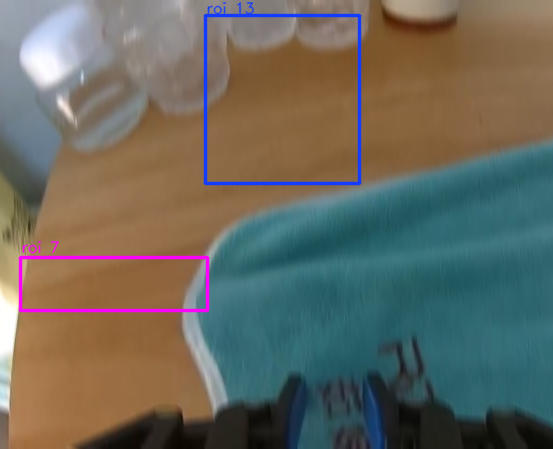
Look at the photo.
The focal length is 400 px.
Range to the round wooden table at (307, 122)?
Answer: 254 mm
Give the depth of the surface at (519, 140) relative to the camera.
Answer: 209 mm
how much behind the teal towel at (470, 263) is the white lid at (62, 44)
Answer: 55 mm
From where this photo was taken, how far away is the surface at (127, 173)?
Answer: 274 mm
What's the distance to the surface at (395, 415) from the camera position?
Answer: 92 mm
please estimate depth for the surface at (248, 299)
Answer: 189 mm
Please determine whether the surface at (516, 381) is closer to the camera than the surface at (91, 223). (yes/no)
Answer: yes
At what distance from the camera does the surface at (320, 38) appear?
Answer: 295 mm
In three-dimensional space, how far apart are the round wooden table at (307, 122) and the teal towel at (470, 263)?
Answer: 136 mm
